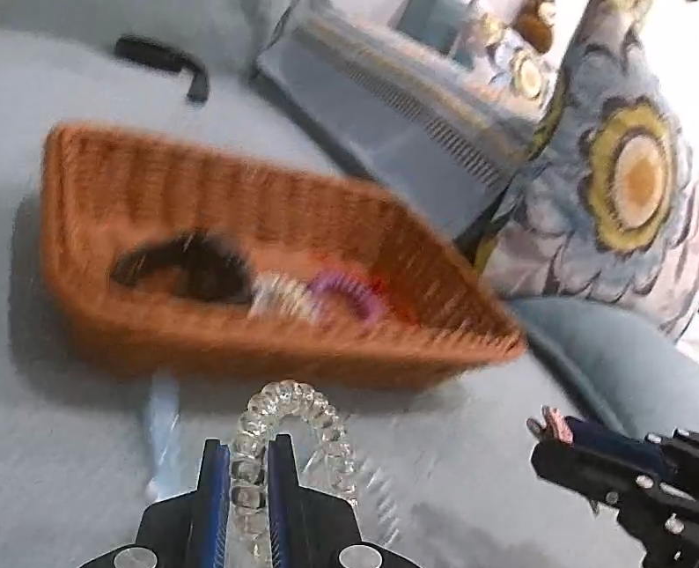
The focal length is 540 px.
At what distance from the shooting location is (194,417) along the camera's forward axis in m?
0.240

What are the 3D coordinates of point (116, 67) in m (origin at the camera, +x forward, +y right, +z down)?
(0.777, -0.365, -0.363)

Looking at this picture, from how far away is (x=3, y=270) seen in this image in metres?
0.253

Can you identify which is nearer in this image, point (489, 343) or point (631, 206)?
point (489, 343)

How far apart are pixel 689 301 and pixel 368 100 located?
25.05 inches

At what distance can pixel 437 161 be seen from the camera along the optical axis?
0.720 m

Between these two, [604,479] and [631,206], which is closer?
[604,479]

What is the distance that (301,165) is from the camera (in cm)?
72.3

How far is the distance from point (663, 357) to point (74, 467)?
625mm

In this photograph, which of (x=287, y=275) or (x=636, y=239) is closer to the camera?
(x=287, y=275)

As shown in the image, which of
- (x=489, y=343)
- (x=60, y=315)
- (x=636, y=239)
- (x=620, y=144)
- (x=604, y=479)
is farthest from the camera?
(x=636, y=239)

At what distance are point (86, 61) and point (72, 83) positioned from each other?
0.188m

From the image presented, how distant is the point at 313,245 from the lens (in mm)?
424

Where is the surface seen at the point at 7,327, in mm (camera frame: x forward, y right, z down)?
(222, -163, 19)

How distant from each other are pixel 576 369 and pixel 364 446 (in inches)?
13.52

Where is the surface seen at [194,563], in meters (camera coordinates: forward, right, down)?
(0.072, -0.022, 0.042)

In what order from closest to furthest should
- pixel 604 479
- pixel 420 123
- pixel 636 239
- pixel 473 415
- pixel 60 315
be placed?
pixel 604 479, pixel 60 315, pixel 473 415, pixel 636 239, pixel 420 123

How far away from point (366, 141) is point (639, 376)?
1.713 ft

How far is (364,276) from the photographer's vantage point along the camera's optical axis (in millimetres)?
433

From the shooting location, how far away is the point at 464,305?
0.381 m

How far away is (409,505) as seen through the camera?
0.858 ft

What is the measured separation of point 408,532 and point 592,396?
0.348 meters

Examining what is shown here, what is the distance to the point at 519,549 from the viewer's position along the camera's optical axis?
0.889 ft
